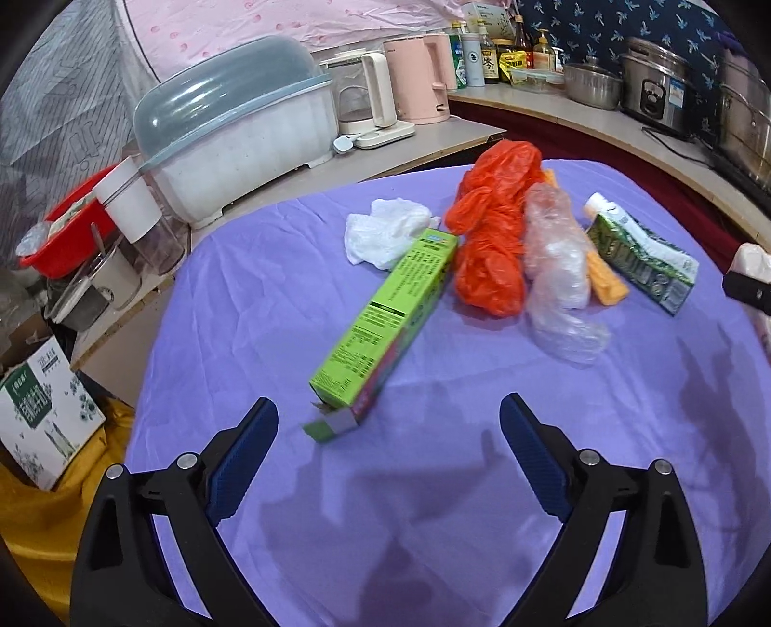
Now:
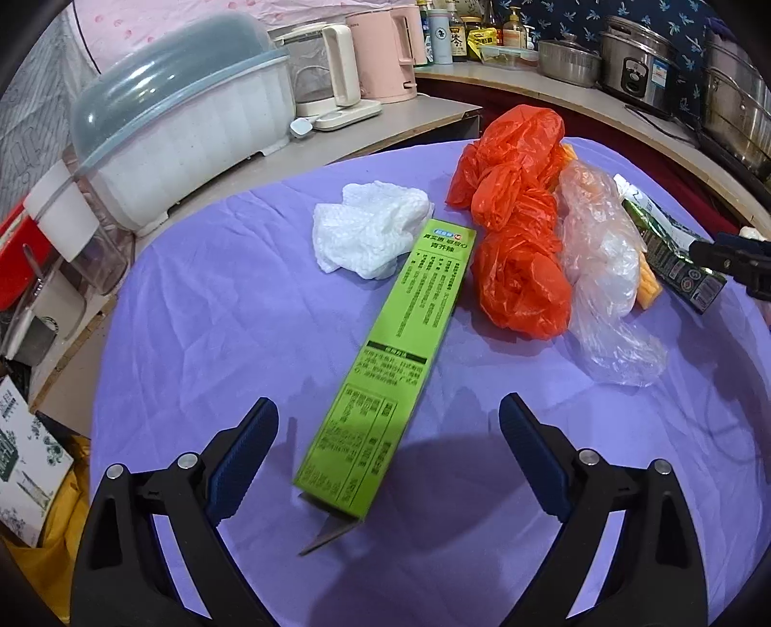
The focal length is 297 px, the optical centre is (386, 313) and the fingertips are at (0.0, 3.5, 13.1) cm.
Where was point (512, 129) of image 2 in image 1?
[492, 161]
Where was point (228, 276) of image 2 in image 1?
[277, 262]
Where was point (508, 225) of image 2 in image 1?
[477, 233]
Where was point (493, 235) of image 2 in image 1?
[469, 240]
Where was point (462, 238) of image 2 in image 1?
[447, 241]
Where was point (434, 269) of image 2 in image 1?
[422, 261]
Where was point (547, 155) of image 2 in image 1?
[520, 180]
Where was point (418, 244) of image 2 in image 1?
[415, 245]
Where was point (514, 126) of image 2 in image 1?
[493, 158]
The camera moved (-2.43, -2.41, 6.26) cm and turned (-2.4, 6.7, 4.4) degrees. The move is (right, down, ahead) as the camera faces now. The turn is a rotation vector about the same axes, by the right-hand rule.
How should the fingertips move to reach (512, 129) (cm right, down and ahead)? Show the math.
Match in image 1: (492, 161)
Lens distortion: too large to triangulate
Estimated depth ≈ 13.7 cm
Right of the camera ≈ 7.3 cm
Down from the camera ≈ -10.6 cm
From the fingertips = (right, down, depth) − fingertips = (7.3, -10.6, 13.7) − (0.0, 3.5, 13.1) = (7.3, -14.1, 0.6) cm
If I closed now, would that point be between the fingertips? no
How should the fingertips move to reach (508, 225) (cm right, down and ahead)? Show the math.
Match in image 1: (477, 233)
Lens distortion: small
Without the rotation = (477, 233) rotated by (2.4, -6.7, -4.4) degrees = (434, 217)
Disparity in x = 434 − 508 = -74 px
Pixels from centre = 434 − 386 = 48 px
Depth = (focal length × move right − pixels from centre × move ahead) ÷ disparity = (297 × (-2.43) − 48 × 6.26) ÷ (-74) = (-721.71 − 300.48) ÷ (-74) = -1022.19 ÷ (-74) = 13.8 cm
Right of the camera ≈ 6.2 cm
Down from the camera ≈ -4.5 cm
From the fingertips = (right, down, depth) − fingertips = (6.2, -4.5, 13.8) − (0.0, 3.5, 13.1) = (6.2, -8.0, 0.7) cm
If I closed now, would that point be between the fingertips? no
